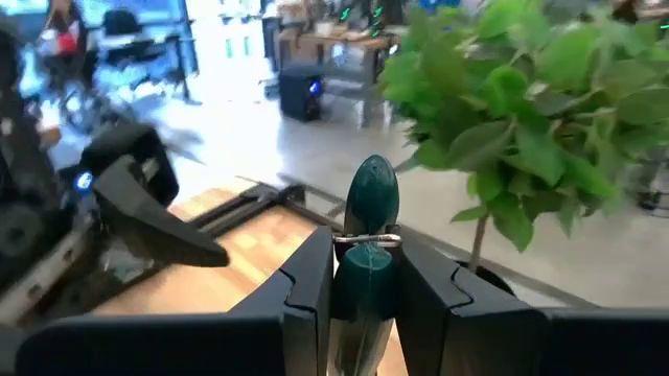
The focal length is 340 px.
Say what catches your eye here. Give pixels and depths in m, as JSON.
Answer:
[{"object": "metal clip", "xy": [367, 239], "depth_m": 0.099}, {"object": "dark green pruners", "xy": [370, 209], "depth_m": 0.100}]

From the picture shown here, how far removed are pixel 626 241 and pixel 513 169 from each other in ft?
7.755

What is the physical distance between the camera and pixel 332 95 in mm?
3809

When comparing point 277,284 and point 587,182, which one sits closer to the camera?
point 277,284

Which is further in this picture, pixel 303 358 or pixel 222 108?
pixel 222 108

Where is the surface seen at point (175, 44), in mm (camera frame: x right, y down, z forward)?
(-1936, -1736, 4132)

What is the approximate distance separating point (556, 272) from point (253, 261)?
5.810 ft

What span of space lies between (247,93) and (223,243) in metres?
4.106

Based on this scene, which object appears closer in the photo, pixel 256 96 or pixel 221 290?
pixel 221 290

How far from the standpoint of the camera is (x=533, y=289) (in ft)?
5.487

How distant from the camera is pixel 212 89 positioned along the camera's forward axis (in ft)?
15.005

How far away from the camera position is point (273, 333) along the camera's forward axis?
3.4 centimetres

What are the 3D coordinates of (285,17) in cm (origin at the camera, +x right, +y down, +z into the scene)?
(-54.7, -194.4, 389.5)

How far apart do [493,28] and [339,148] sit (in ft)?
9.427

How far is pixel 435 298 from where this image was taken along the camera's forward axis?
67 millimetres

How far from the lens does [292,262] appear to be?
0.258ft

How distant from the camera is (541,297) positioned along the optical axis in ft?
5.310

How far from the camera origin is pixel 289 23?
12.772 feet
